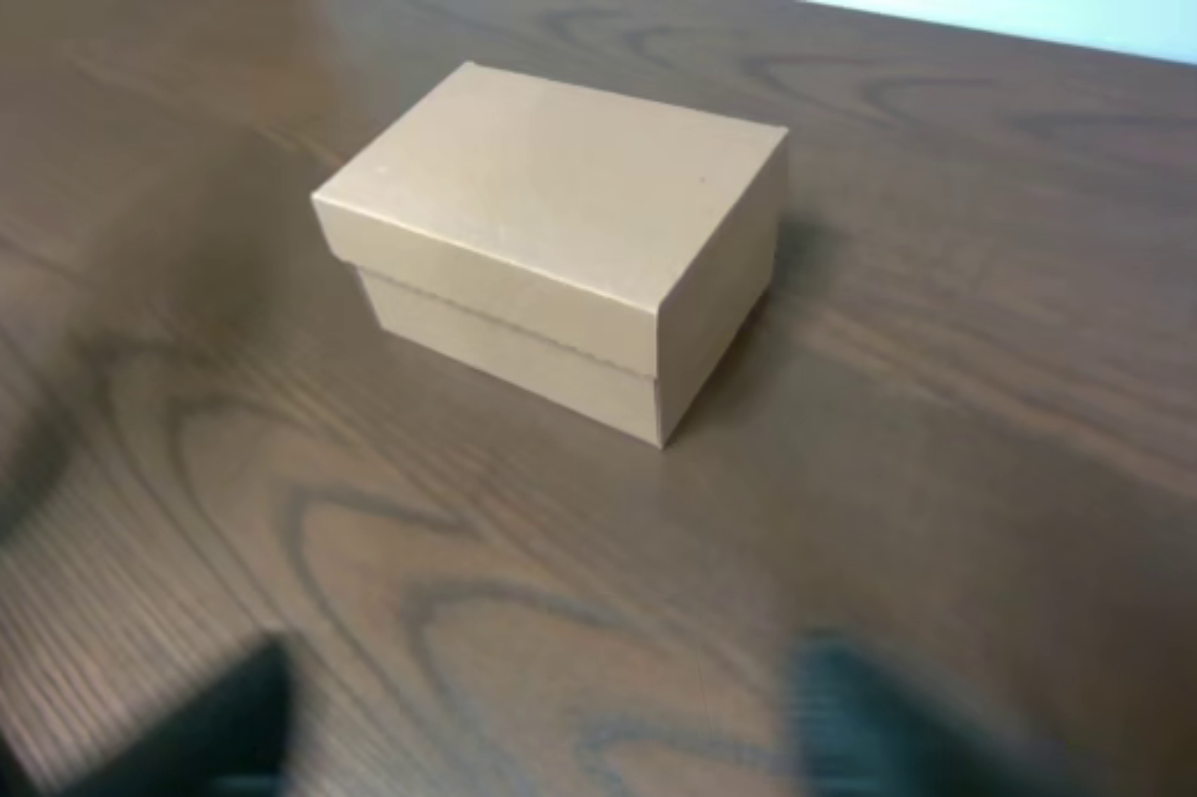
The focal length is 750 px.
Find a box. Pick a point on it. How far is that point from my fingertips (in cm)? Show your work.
Where the fingertips would meet: pixel (539, 688), depth: about 9.5 cm
Box: pixel (551, 218), depth: about 33.2 cm
Forward = object depth - fingertip depth = 33.2 - 9.5 = 23.7 cm
Right of the fingertips: about 0.5 cm
Down from the fingertips: about -12.1 cm
Distance = sqrt(forward^2 + right^2 + down^2) = sqrt(23.7^2 + 0.5^2 + (-12.1)^2) = 26.6 cm
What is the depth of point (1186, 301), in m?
0.37
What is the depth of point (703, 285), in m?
0.32
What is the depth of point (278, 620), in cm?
34.9
